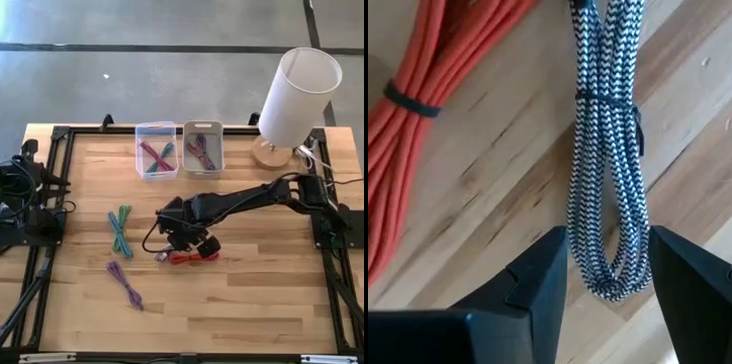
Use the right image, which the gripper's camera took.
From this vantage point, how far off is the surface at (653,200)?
14.3 centimeters
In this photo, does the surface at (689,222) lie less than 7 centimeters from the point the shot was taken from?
no
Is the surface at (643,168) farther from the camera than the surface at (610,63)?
yes
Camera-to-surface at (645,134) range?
13.4 centimeters
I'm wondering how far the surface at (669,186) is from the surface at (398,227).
11.2 centimeters
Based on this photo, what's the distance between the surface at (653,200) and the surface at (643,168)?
1.6 centimeters
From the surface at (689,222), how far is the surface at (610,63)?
8.3 centimeters
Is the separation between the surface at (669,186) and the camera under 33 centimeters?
yes
